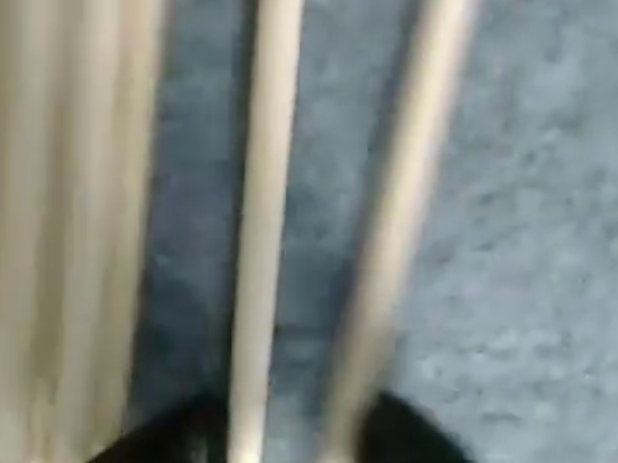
Could you estimate how far the surface at 249,247 is from the camera, in centimeters?
10.9
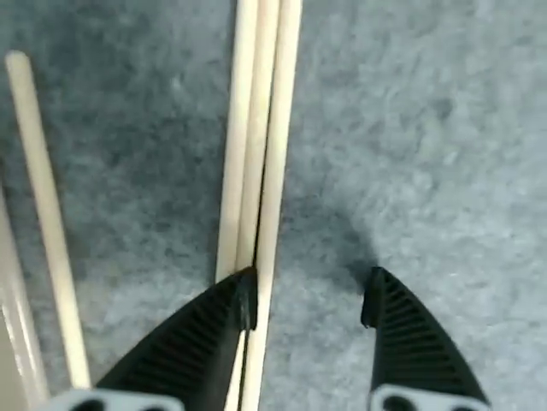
Could you estimate how far the surface at 386,161 is from the camera, in centimeters?
11.4
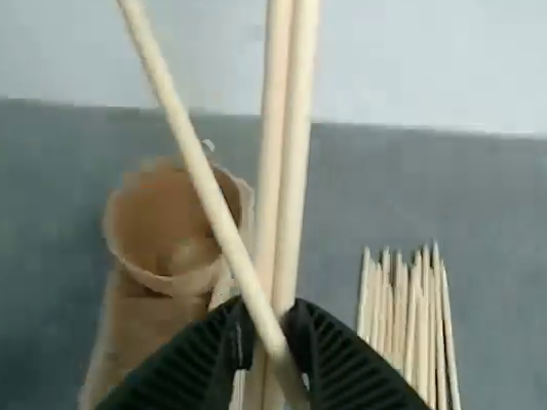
Could you estimate how far the surface at 93,42 is from the camera, in centimeters?
48.7
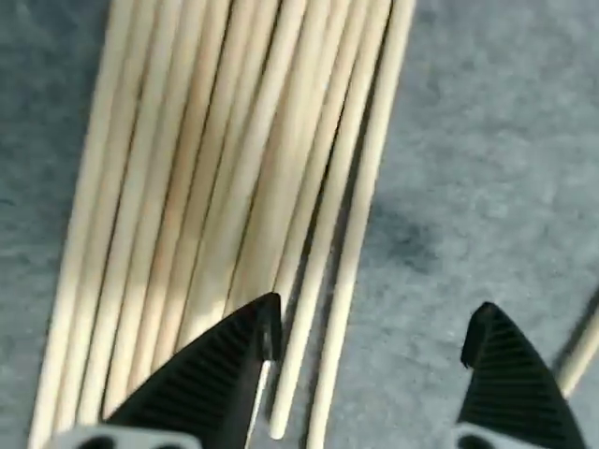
Could you estimate how far the surface at 254,205 is from the camera, in centimeters?
12.5
